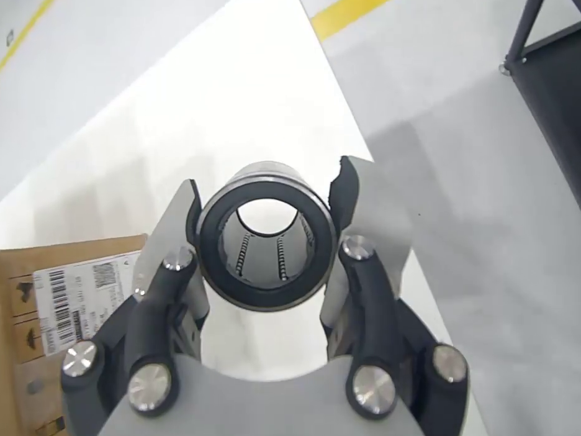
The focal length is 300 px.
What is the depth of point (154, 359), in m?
0.06
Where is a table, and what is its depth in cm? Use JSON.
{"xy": [235, 72], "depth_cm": 32.3}
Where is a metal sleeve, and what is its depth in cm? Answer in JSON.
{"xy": [267, 296], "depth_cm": 10.5}
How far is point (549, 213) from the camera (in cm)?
63.0
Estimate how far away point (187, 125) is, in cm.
35.8
